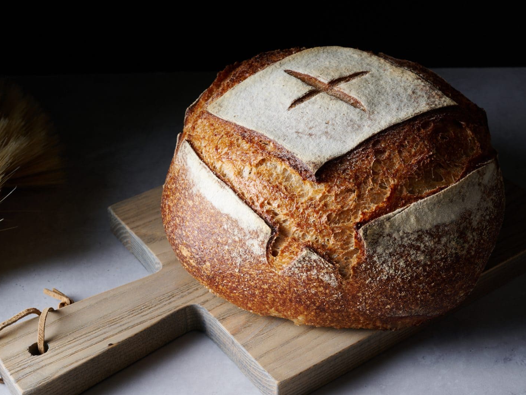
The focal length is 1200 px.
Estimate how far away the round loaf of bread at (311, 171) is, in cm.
72.0
